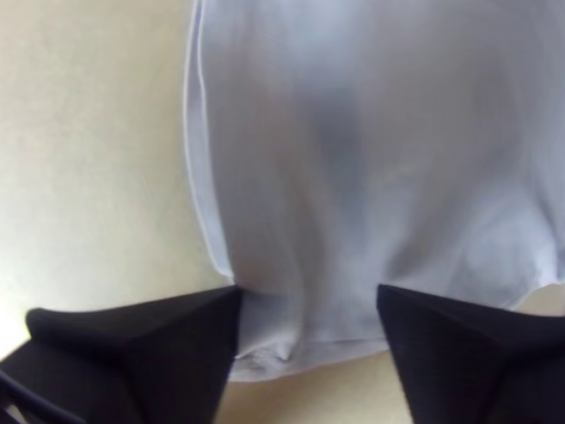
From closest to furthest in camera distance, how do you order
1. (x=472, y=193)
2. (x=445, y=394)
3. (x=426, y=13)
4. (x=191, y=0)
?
(x=445, y=394) → (x=191, y=0) → (x=426, y=13) → (x=472, y=193)

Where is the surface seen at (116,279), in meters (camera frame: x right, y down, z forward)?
(-0.066, 0.026, 0.102)

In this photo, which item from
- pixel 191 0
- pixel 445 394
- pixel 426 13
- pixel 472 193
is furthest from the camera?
pixel 472 193

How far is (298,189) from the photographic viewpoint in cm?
11.3

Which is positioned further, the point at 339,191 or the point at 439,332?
the point at 339,191

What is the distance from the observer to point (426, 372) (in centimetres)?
6.7

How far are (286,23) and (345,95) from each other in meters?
0.04

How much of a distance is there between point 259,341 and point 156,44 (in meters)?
0.12

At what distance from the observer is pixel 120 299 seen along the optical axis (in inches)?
4.09

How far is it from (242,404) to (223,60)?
0.16 meters

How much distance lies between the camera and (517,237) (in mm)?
142

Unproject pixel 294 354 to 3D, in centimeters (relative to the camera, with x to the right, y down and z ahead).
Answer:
(0.5, 6.8, 13.0)

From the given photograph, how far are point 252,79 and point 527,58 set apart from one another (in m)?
0.18

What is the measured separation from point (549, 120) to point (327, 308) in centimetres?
21.3

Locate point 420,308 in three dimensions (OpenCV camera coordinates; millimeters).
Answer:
(37, 26, 70)

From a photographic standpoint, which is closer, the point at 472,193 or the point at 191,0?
the point at 191,0

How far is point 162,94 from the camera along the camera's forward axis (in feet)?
0.30

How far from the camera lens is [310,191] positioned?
0.375 ft

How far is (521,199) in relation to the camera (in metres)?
0.14

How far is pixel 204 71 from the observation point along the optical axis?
9.4 centimetres

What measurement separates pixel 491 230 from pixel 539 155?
8.0cm

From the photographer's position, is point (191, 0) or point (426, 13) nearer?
point (191, 0)

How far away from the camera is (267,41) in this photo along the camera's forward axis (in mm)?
97
